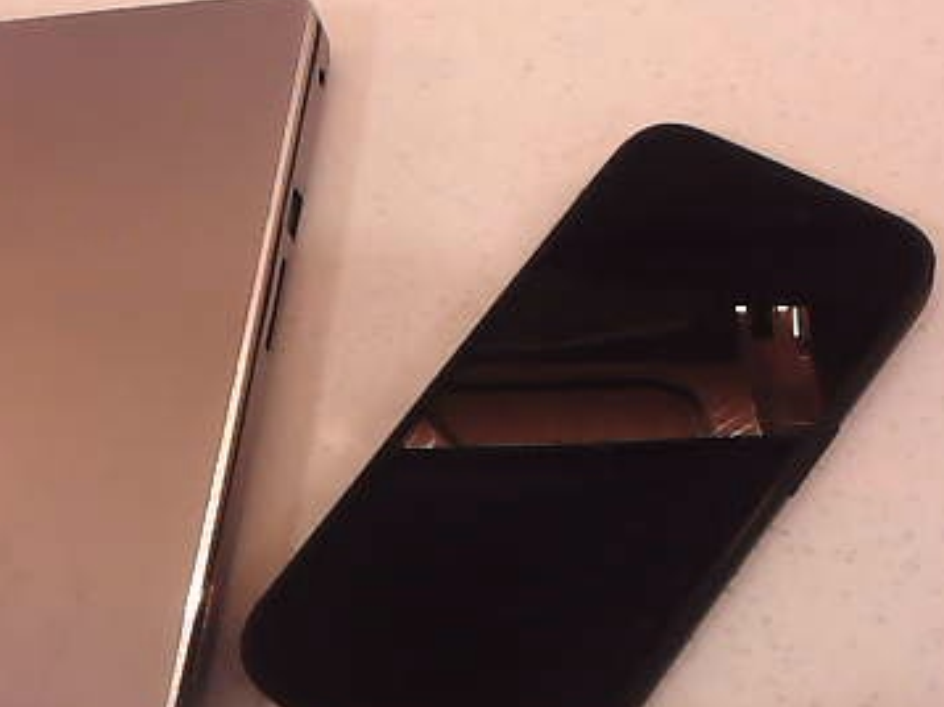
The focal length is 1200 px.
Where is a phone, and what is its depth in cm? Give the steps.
Position in the image: (589, 489)
Endpoints: (445, 366), (732, 576)
Apparent size = sqrt((732 - 445)^2 + (576 - 366)^2) = 356 px
Physical size ≈ 8.1 cm
Depth = focal length * physical size / apparent size = 1200 * 8.1 / 356 = 27.3 cm
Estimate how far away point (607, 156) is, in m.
0.30
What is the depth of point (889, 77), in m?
0.29
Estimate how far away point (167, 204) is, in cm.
30.1
